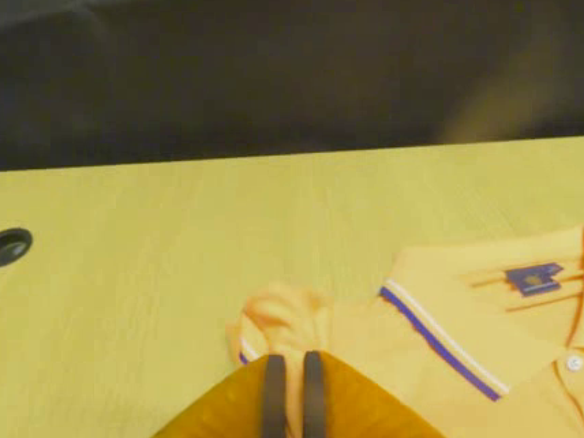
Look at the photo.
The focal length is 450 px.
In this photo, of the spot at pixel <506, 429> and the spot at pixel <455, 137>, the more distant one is the spot at pixel <455, 137>.
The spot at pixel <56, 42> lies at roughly 379 mm from the camera.
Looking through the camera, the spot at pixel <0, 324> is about 246 mm away.
